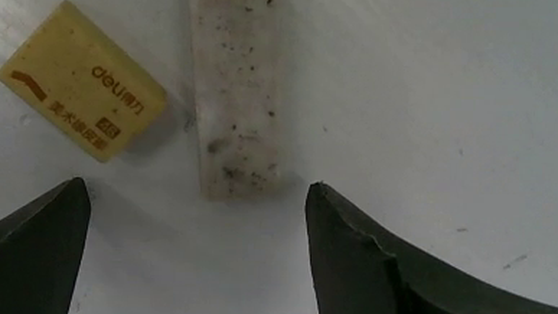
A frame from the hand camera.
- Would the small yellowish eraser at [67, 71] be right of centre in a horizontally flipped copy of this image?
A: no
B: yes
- B
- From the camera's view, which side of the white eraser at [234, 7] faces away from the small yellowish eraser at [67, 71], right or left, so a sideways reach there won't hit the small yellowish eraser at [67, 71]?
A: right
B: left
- A
